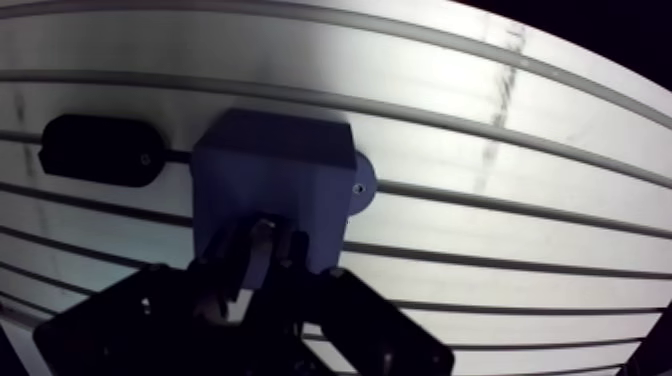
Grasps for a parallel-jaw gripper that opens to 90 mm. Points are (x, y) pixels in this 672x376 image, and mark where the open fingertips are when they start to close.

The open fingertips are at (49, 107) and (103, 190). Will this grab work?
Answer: Yes

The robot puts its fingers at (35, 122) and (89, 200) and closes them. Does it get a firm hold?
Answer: No

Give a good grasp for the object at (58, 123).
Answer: [[78, 87], [91, 196]]

